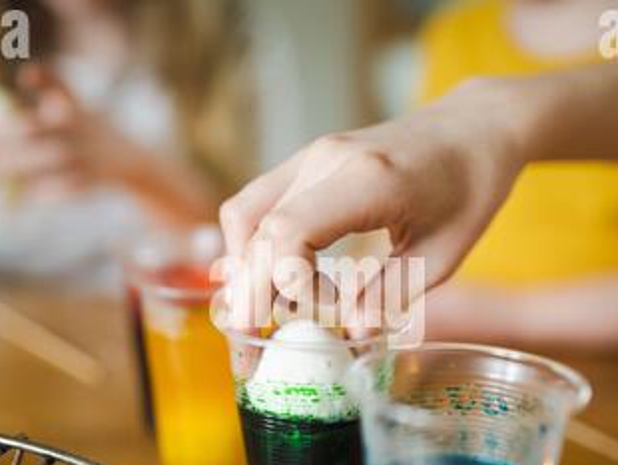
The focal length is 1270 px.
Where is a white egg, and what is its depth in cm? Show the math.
Pixel: (302, 376)
Endpoints: (248, 382), (347, 368)
Apparent size = √((347 − 248)² + (382 − 368)²) = 100 px
Physical size ≈ 3.8 cm
Distance = focal length × physical size ÷ apparent size = 1270 × 3.8 ÷ 100 = 48.3 cm
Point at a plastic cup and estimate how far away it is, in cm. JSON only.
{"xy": [190, 376], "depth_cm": 57.3}
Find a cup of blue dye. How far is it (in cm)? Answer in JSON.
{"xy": [461, 464], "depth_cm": 44.4}
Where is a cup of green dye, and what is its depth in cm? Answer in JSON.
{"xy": [302, 450], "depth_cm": 47.9}
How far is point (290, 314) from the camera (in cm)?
50.1
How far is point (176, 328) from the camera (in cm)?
57.1
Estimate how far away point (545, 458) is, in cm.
43.7
